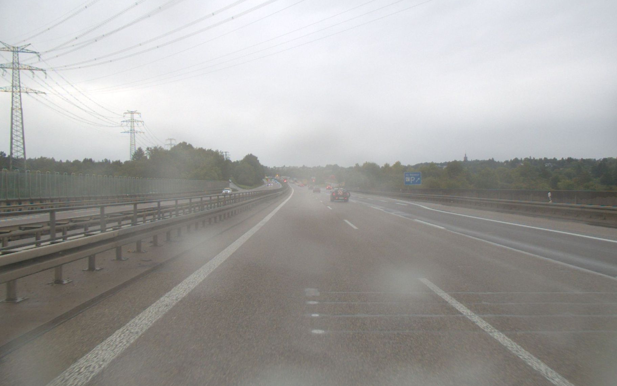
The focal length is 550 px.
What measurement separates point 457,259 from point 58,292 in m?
8.14

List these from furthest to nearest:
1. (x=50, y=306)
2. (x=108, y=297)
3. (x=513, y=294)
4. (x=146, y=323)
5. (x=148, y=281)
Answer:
(x=148, y=281)
(x=513, y=294)
(x=108, y=297)
(x=50, y=306)
(x=146, y=323)

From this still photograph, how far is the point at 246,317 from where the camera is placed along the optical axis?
258 inches

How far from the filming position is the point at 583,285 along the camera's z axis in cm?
880

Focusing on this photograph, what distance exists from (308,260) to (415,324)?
5.78m

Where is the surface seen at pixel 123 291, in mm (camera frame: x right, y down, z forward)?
(-2737, 1382, 8160)

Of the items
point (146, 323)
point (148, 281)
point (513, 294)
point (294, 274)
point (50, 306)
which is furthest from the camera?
point (294, 274)

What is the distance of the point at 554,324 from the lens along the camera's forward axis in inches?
248

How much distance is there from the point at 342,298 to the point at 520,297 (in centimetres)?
259

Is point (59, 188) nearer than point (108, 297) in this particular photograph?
No

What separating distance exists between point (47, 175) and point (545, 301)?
5588 cm

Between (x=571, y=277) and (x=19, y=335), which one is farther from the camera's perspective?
(x=571, y=277)

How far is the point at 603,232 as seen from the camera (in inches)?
785

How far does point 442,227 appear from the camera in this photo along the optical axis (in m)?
22.6

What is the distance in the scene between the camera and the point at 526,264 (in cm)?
1120

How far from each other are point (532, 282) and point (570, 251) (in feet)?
17.1

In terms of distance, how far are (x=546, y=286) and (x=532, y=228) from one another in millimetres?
13833

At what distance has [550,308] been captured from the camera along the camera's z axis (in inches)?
283

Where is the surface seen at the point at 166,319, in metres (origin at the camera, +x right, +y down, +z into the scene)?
(-1.69, 1.43, 6.54)

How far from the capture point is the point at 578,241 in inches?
643

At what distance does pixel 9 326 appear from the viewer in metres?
5.81

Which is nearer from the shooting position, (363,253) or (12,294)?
(12,294)

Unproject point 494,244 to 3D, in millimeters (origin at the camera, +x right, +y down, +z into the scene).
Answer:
(5205, 1390, 15228)
